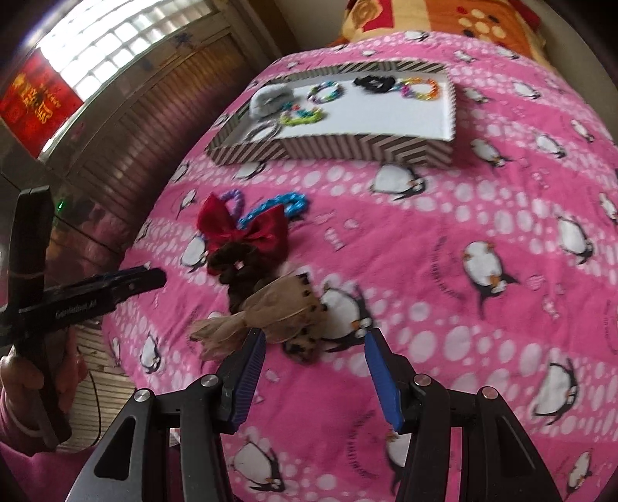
- Range to the surface at 289,158 in cm? Use a full sentence.
- The surface at 289,158 has a depth from the camera of 26.3 centimetres.
- If I'm looking through this camera, how far away is the surface at 300,386 in cm? Use a full sentence.
- In camera coordinates, the surface at 300,386 has a depth of 16.0 centimetres.
- Find the depth of the beige bow at 270,313. Give it in cm. Use a full sentence.
- As far as I can tell, the beige bow at 270,313 is 15.0 centimetres from the camera.
- Roughly how much farther back than the surface at 326,327 is the surface at 160,344 in cm? Use a full sentence.
- The extra depth of the surface at 160,344 over the surface at 326,327 is 5.6 centimetres.
- how far away is the surface at 250,292 from the camera in this shot
Give it in cm. Use a full sentence.
- The distance from the camera to the surface at 250,292 is 18.9 centimetres.
- From where this photo was taken, how far away is the surface at 300,208 in cm? Use a full sentence.
- The photo places the surface at 300,208 at a depth of 21.8 centimetres.
